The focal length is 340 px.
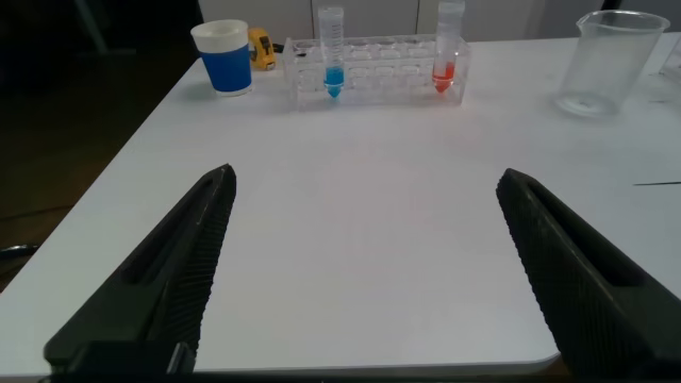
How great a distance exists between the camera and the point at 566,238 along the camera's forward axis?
3.28 inches

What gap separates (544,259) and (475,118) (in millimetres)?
384

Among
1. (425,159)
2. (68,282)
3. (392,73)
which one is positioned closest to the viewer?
(68,282)

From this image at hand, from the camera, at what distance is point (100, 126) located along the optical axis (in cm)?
198.1

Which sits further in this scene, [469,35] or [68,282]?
[469,35]

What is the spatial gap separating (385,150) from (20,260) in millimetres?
1434

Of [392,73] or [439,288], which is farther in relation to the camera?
[392,73]

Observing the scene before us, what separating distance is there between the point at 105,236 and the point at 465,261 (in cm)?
31.6

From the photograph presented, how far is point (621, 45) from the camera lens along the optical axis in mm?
376

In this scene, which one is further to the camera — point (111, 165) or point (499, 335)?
point (111, 165)

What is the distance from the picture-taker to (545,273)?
0.292 ft

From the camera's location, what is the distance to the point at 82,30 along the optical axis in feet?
9.13

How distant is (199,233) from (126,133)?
216.8 centimetres

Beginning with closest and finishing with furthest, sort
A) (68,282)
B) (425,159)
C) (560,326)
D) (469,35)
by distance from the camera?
(560,326), (68,282), (425,159), (469,35)

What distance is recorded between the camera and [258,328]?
23.9 cm

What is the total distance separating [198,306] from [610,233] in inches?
13.27

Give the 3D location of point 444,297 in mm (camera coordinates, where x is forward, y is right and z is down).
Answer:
(250, 80, 78)

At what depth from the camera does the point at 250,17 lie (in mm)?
1186

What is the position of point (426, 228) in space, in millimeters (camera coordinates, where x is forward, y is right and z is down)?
(301, 81, 33)

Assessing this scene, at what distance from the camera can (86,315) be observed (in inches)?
2.46

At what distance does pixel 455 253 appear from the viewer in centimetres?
27.9

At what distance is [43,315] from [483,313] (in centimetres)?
32.2

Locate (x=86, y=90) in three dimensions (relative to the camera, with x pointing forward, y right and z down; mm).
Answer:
(2341, -1699, -682)
